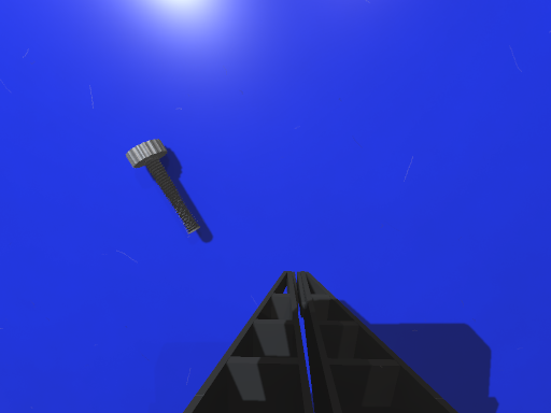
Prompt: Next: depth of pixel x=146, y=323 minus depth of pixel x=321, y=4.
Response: ~0.040 meters

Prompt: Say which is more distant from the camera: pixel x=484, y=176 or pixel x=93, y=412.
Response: pixel x=93, y=412

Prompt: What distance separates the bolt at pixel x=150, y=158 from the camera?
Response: ~0.140 meters

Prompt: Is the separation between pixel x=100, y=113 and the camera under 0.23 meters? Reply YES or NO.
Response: YES

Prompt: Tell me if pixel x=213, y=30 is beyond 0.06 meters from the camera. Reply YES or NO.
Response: YES

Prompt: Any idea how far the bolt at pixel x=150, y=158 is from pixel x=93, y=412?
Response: ~0.189 meters

